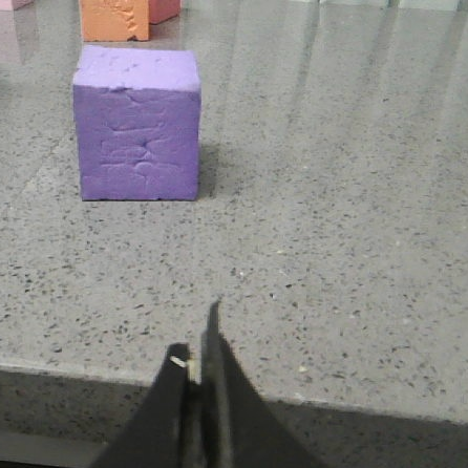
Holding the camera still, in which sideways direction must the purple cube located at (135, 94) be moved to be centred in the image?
right

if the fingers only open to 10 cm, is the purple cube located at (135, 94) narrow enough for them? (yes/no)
yes

